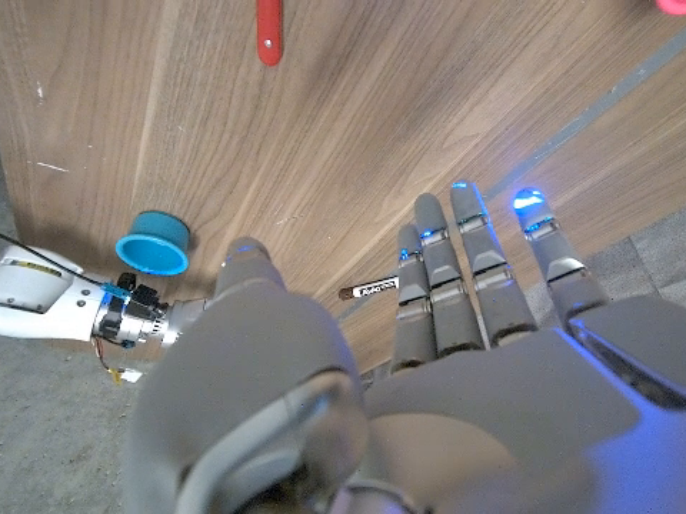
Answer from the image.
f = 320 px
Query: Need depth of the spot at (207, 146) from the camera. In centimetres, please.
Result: 34.0 cm.
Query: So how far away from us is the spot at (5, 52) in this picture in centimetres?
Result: 27.9 cm.
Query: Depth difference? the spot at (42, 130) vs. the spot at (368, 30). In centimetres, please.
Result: 7.1 cm.
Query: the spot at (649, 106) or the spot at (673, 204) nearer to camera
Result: The spot at (649, 106).
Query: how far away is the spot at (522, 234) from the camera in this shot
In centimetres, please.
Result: 45.5 cm.
